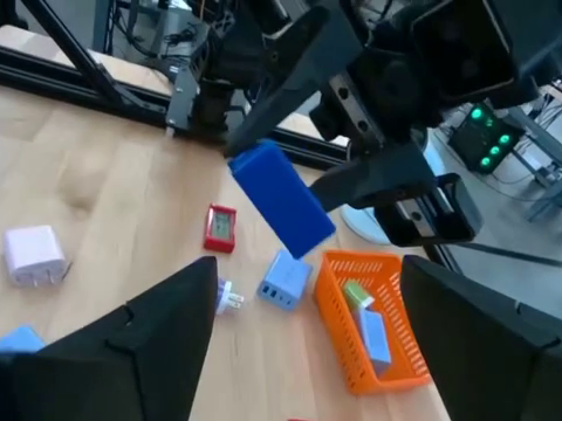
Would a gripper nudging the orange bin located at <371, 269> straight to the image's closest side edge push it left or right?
right
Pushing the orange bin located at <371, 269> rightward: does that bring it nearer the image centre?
no
